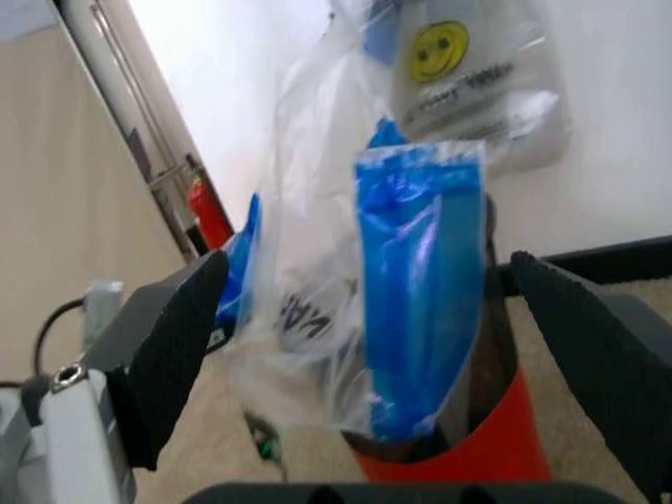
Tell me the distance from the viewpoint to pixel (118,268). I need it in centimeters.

207.8 centimeters

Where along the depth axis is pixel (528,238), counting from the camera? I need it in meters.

0.579 meters

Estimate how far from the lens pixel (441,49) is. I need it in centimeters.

53.2 centimeters

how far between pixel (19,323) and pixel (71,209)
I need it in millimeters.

518 millimeters

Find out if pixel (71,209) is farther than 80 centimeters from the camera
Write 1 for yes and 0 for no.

1

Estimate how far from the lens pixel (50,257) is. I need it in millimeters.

1872 millimeters

